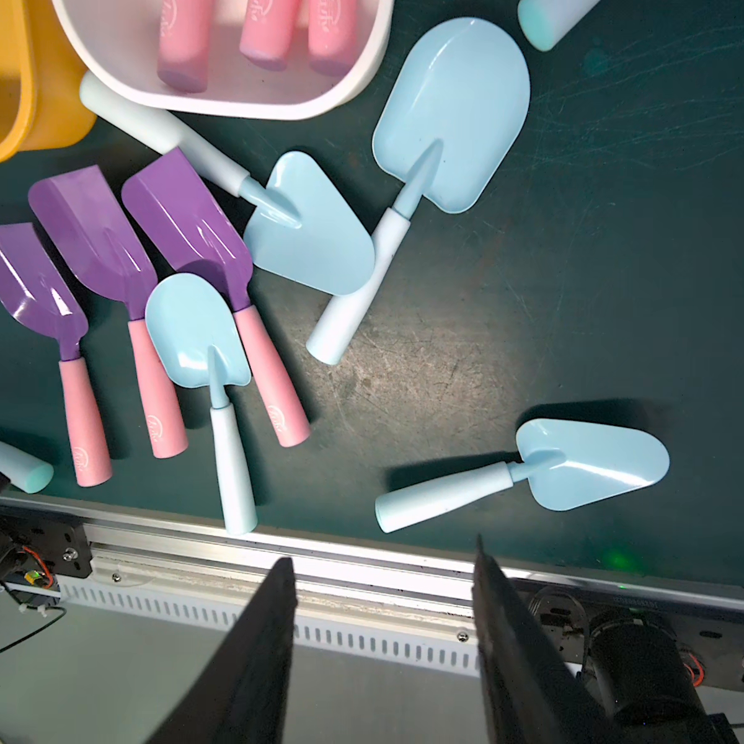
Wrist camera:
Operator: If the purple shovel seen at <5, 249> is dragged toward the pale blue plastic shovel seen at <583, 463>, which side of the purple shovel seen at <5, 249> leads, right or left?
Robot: Right
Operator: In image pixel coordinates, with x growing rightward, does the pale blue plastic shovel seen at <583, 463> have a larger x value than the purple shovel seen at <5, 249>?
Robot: Yes
